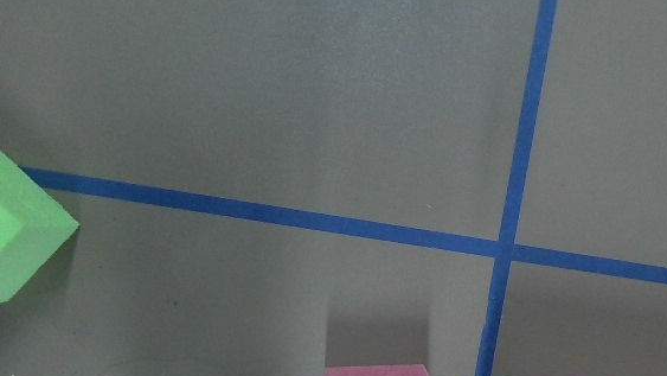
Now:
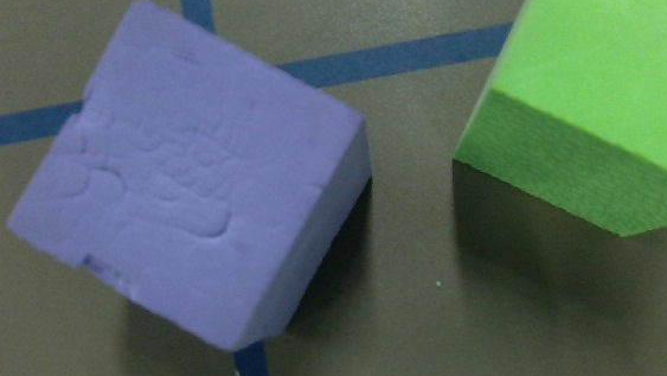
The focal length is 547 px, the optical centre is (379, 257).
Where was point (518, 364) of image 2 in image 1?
out of view
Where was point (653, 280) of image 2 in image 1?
[65, 339]
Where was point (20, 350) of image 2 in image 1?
out of view
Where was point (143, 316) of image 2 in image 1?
out of view
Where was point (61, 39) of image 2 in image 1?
out of view
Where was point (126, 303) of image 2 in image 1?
out of view
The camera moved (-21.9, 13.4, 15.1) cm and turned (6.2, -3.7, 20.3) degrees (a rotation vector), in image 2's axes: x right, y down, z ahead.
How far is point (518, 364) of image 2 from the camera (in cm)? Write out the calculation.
Same point in image 1: out of view, so can't triangulate
Depth by eye: about 17.3 cm
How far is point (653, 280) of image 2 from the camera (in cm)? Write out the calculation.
Same point in image 1: (65, 339)
Lens distortion: small
With the camera's turn undone = (65, 339) rotated by (-6.2, 3.7, -20.3) degrees = (158, 495)
Disparity in x = 158 - 653 = -495 px
Pixels from centre = 158 - 379 = -221 px
Depth = (focal length * move right - pixels from centre * move ahead) / disparity = (547 * (-21.9) - (-221) * 15.1) / (-495) = (-11979.3 - (-3337.1)) / (-495) = -8642.2 / (-495) = 17.5 cm
